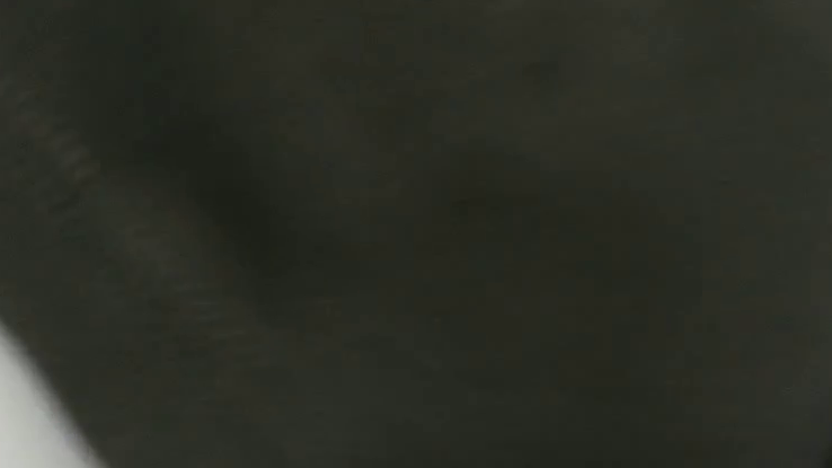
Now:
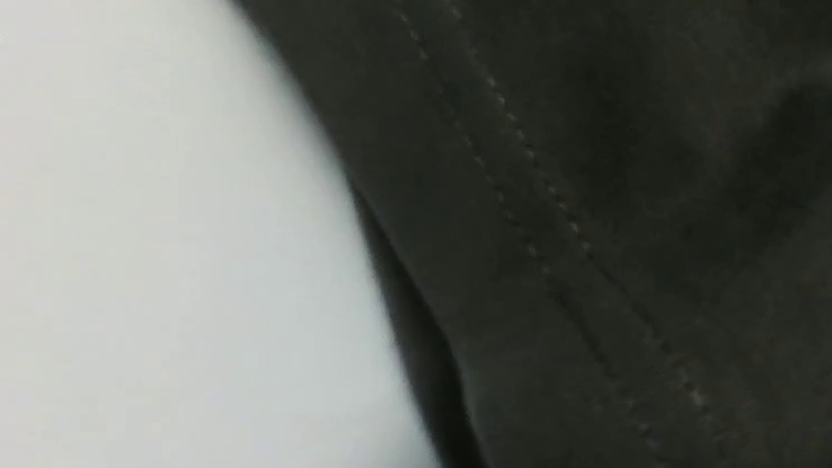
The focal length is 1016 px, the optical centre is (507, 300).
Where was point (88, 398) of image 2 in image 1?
out of view
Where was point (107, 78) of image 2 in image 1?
out of view
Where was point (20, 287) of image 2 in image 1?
out of view
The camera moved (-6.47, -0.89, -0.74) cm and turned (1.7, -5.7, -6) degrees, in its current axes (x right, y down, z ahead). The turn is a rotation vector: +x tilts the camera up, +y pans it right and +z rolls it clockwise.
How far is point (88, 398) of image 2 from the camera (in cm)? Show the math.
Match in image 1: out of view, so can't triangulate
Estimated depth ≈ 14.6 cm
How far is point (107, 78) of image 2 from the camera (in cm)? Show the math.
Match in image 1: out of view, so can't triangulate
Estimated depth ≈ 14.3 cm
